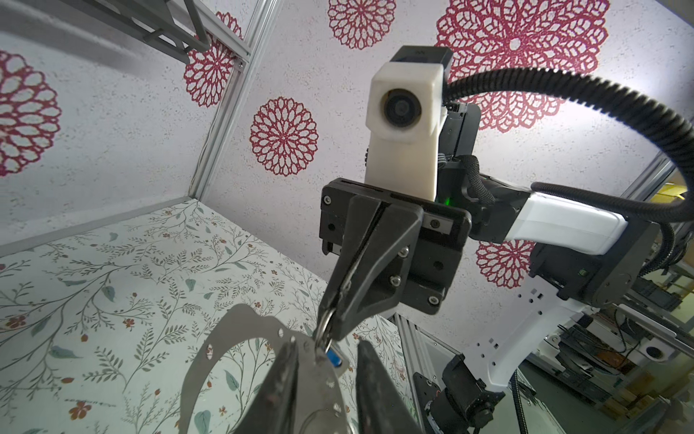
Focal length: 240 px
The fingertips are 288 millimeters off the tabletop.
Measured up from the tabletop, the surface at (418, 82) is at 395 millimeters.
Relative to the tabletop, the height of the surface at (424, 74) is 399 millimeters.
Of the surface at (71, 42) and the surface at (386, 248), the surface at (386, 248) is higher.
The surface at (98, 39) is 294 millimeters above the tabletop.
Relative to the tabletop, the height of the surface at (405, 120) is 380 millimeters.
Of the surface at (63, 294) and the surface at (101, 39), the surface at (63, 294) is lower.
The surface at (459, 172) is 388 millimeters above the tabletop.
